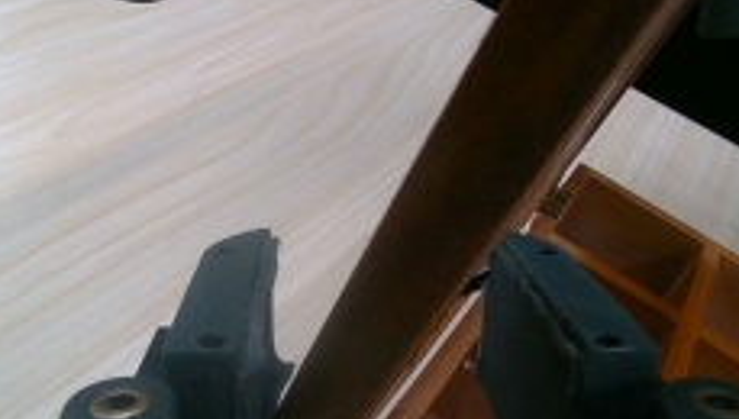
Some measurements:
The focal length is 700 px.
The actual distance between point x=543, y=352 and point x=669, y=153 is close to 18.0 inches.
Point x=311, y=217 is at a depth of 12.7 inches.
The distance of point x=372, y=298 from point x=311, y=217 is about 9.8 inches.
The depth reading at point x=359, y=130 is 15.3 inches.
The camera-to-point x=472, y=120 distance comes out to 2.5 inches.
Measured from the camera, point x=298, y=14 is 18.6 inches away.
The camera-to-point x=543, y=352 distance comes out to 3.2 inches.
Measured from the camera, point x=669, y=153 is 19.5 inches away.
